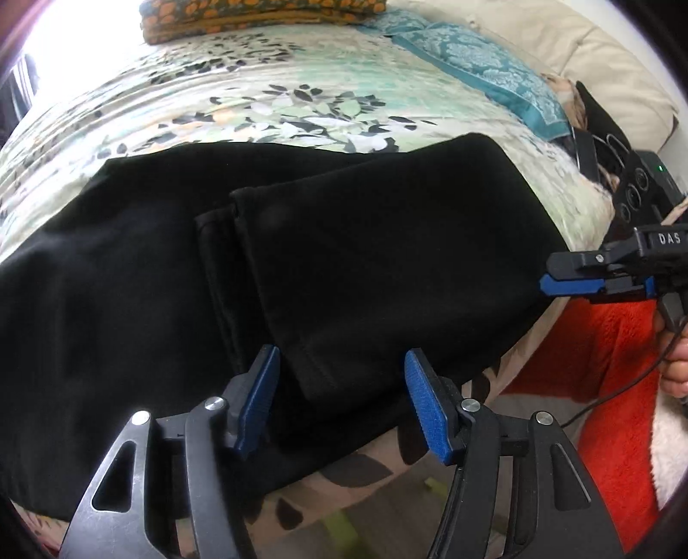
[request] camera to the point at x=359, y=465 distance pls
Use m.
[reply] around 0.113 metres
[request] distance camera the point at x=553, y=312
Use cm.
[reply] around 20.0 centimetres
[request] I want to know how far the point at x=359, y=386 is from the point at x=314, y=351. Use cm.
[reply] around 2.6 centimetres
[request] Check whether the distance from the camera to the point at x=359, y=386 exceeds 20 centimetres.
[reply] no
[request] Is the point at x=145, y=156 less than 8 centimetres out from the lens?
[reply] no
